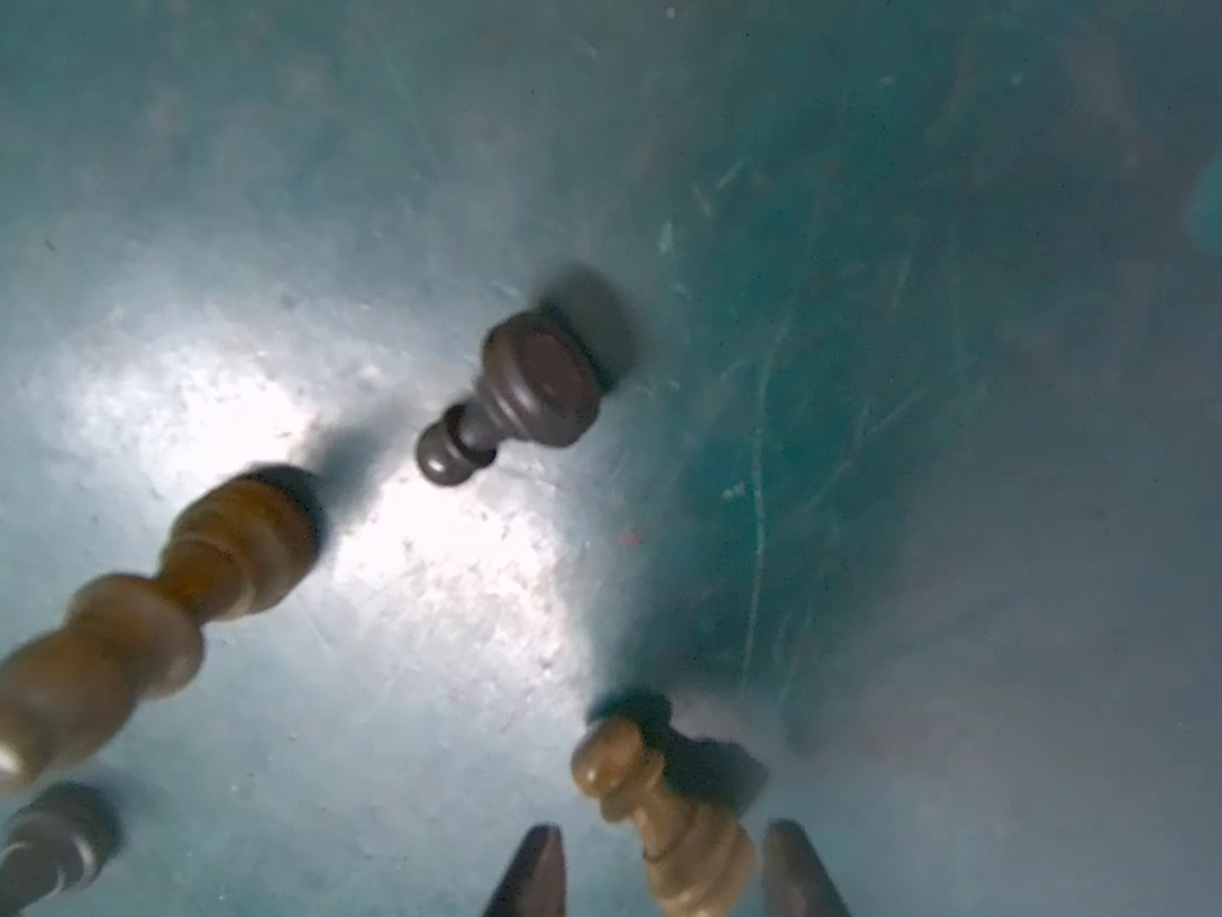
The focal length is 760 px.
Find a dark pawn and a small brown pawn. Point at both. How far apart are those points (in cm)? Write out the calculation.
Dark pawn: pixel (517, 390), depth ≈ 8.6 cm
Small brown pawn: pixel (613, 768), depth ≈ 10.8 cm
Difference in the image plane ≈ 5.0 cm
Depth difference = 10.8 − 8.6 = 2.2 cm
Distance = √(difference in the image plane² + depth difference²) = √(5.0² + 2.2²) = 5.5 cm
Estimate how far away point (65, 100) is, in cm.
9.6
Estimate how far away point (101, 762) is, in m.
0.125
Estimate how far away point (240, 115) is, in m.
0.095
